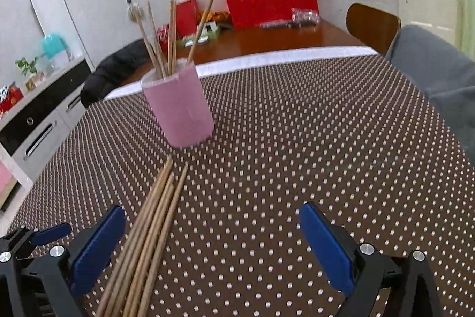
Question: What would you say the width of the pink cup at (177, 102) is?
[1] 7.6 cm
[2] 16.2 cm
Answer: [1]

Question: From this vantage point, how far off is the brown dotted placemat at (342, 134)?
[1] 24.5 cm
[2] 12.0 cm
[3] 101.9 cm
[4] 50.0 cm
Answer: [1]

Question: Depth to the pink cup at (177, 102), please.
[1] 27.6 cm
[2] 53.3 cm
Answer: [1]

